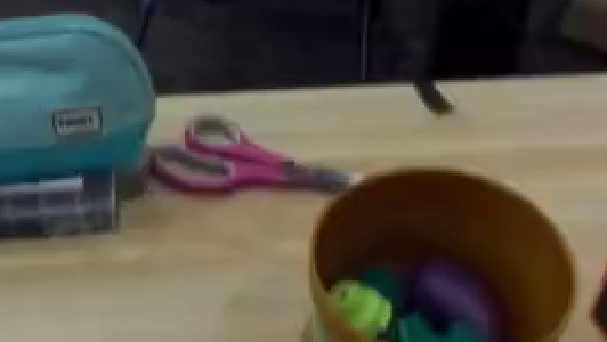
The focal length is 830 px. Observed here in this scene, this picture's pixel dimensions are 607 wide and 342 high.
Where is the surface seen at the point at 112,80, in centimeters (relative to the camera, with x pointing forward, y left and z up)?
(57.5, 13.3, 6.3)

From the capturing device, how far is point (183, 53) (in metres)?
2.34

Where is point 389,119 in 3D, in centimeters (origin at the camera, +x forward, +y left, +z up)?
(71.3, -7.0, 4.2)

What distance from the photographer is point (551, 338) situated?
0.42m

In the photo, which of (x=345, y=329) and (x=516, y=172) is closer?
(x=345, y=329)

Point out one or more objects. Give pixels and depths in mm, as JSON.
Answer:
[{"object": "orange bucket", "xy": [439, 302], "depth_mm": 508}]

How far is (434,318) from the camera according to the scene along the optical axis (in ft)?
1.66

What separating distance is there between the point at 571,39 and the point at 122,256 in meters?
2.09

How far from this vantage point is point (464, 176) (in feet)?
1.63

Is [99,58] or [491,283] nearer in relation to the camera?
[491,283]

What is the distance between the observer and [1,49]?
1.849 ft

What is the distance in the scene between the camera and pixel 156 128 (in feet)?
2.30

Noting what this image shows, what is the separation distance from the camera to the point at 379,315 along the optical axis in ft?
1.54

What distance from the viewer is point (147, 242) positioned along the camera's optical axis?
592 mm

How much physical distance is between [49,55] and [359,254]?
250 mm

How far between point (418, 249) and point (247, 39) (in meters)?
1.94

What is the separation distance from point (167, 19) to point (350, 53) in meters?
0.55

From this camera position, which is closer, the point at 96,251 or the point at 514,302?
the point at 514,302
